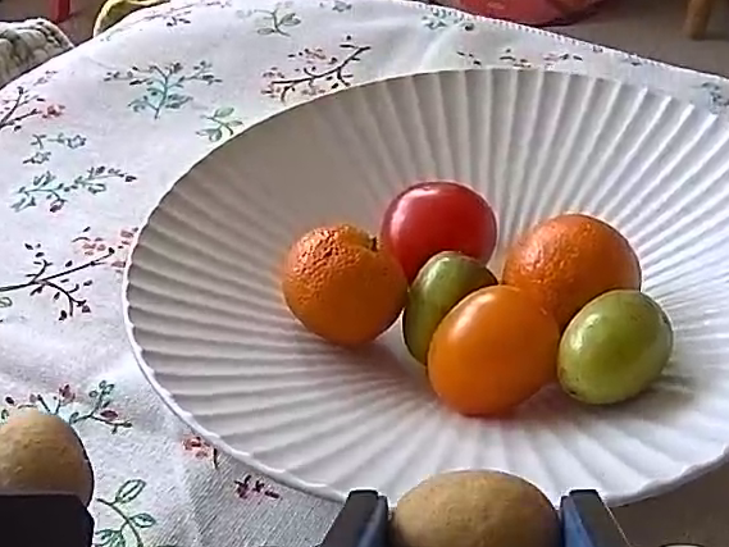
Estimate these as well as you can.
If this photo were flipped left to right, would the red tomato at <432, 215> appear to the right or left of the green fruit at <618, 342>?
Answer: right
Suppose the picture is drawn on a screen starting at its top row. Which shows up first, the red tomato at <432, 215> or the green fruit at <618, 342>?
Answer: the red tomato
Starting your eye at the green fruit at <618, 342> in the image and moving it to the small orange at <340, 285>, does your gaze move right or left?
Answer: left
